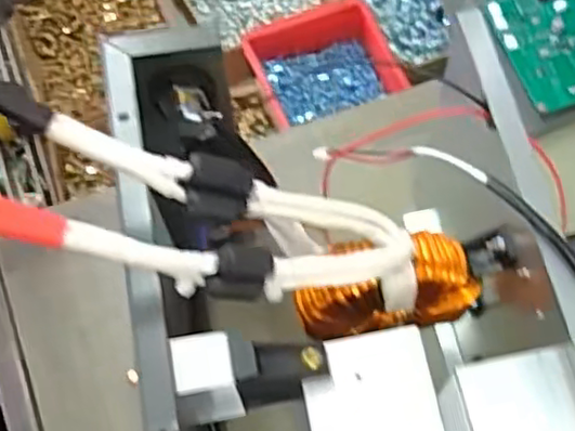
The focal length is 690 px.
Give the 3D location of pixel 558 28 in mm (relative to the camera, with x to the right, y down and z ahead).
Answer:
(254, -172, 653)

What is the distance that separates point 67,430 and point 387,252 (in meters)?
0.321

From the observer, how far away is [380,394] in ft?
1.113

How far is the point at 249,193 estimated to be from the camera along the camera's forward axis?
330 mm

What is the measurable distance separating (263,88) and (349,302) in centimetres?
37.6

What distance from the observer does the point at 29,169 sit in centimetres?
70.9

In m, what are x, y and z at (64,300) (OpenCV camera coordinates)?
(-0.177, 0.071, 0.573)

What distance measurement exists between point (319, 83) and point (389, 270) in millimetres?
424

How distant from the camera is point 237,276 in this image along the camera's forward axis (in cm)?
31.7

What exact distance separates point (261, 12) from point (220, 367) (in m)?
0.561

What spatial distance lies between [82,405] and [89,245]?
0.296 m

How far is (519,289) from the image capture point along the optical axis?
1.502 feet

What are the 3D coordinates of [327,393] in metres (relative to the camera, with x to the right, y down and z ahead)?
(0.020, 0.089, 0.335)

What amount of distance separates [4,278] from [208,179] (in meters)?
0.337

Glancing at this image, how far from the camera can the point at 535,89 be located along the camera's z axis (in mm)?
640

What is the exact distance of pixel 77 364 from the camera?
1.814 ft

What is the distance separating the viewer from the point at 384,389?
0.341 m

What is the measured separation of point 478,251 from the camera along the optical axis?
0.416 meters
